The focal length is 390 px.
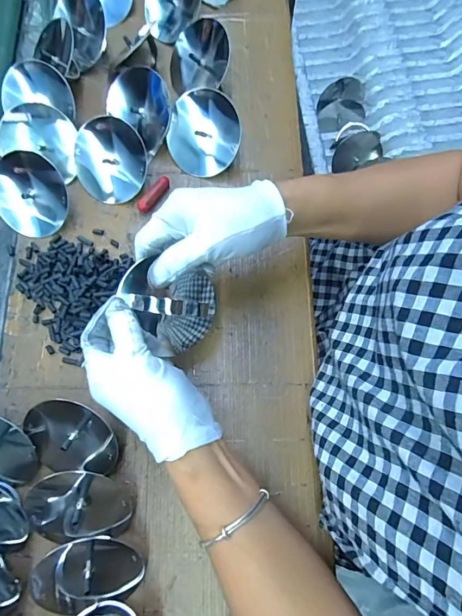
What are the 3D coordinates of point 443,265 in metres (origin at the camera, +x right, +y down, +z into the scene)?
(0.113, -0.022, 0.210)

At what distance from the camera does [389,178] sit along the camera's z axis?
13.70 inches

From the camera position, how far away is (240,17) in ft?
1.716

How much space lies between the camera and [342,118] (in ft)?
2.386

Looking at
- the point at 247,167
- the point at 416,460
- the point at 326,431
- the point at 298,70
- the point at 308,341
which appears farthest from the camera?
the point at 298,70

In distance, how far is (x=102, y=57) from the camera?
513 millimetres

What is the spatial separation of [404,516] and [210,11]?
612 millimetres

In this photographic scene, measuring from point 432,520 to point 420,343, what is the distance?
9.3 cm

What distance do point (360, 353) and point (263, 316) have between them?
126 millimetres

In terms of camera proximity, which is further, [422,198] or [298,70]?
[298,70]

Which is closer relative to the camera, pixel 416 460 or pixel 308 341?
pixel 416 460

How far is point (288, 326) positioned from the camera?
1.289 feet

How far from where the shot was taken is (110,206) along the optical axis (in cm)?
43.4

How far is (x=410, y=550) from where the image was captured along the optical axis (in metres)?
0.198

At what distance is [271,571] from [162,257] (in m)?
0.239

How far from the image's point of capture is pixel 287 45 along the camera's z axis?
20.49 inches

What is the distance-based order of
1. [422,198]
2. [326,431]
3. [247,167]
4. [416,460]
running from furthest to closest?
[247,167] → [422,198] → [326,431] → [416,460]

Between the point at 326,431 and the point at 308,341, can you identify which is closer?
the point at 326,431

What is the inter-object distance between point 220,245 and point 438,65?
28.57 inches

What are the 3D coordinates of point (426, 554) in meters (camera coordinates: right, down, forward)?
(0.100, 0.126, 0.192)

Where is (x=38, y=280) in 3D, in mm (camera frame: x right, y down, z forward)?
(-201, -28, 398)

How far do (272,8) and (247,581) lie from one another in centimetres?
64.2

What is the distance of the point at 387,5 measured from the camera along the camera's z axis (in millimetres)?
791
